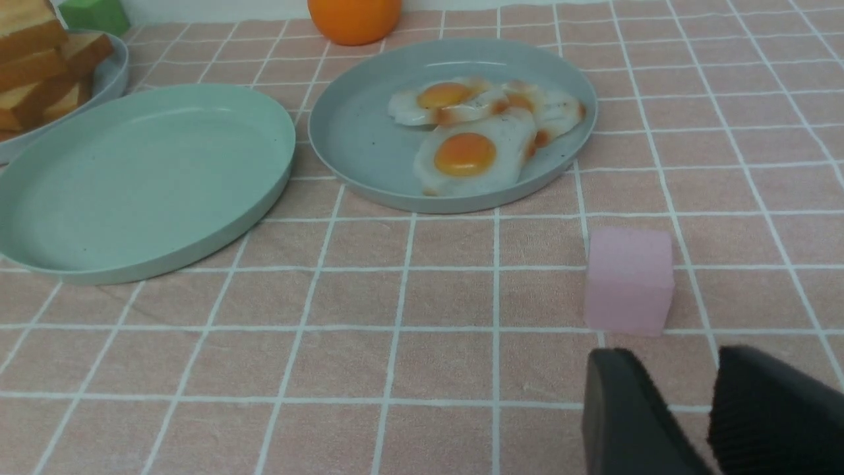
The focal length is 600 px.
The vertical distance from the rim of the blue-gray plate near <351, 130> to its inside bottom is 2 cm.
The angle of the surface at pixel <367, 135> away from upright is 87 deg.
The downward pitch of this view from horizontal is 44 deg.
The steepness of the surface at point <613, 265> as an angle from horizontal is 1 deg.
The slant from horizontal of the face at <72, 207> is 1 deg.
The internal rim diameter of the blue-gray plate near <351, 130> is 17 cm.
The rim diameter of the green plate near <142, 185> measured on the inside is 18 cm.
